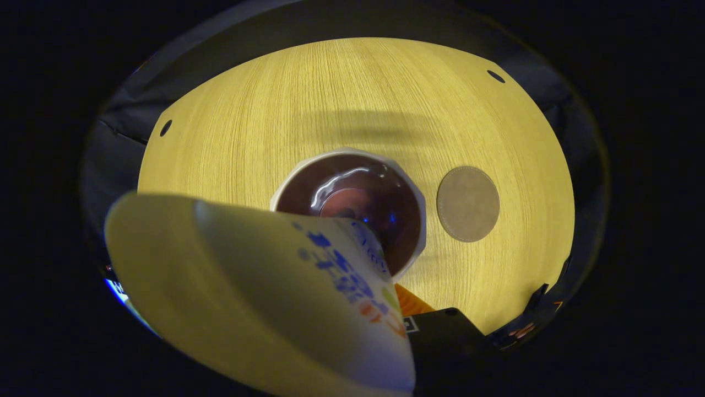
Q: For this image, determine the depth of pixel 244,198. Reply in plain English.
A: 21.4 cm or so.
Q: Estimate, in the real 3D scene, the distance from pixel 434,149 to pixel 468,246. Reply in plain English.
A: Best guess: 15.0 cm.
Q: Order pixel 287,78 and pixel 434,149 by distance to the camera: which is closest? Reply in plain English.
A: Pixel 434,149, I think.
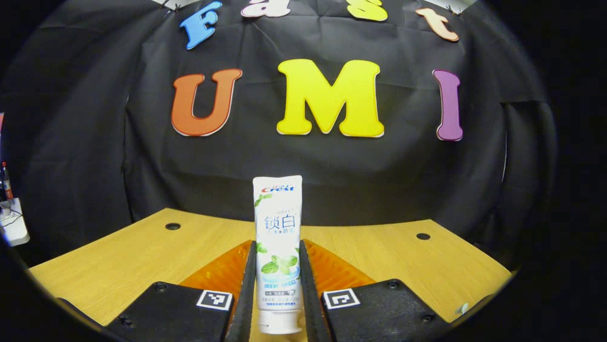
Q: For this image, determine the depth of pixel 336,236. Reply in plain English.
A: 58.0 cm or so.
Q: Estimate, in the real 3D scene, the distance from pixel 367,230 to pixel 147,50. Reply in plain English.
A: Best guess: 123.5 cm.
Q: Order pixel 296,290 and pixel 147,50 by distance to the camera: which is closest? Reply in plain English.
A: Pixel 296,290, I think.
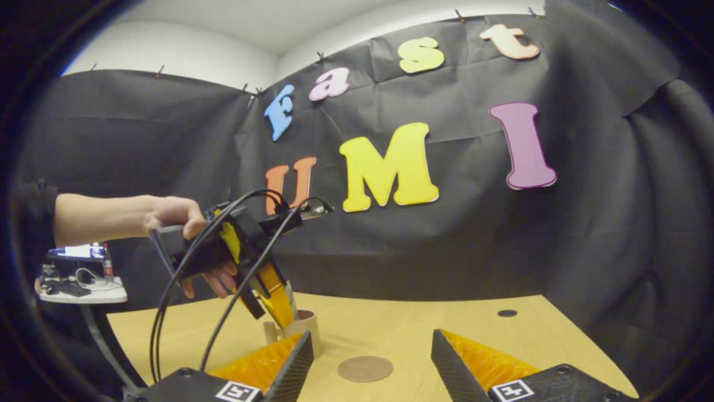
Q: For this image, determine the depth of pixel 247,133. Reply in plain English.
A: 147.0 cm or so.
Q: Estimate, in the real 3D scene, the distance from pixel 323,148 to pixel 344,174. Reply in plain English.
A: Best guess: 20.2 cm.
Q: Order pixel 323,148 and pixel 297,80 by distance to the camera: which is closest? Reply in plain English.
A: Pixel 323,148, I think.
